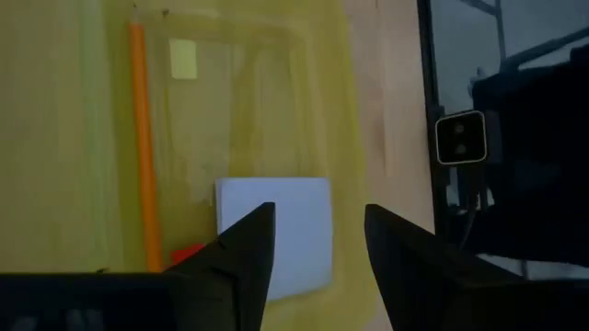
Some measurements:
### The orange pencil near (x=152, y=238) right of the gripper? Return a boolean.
False

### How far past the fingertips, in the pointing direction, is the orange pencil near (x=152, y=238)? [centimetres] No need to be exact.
5 cm or so.

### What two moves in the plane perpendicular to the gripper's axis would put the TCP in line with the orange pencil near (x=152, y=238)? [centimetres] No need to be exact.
Shift 9 cm left and 4 cm down.

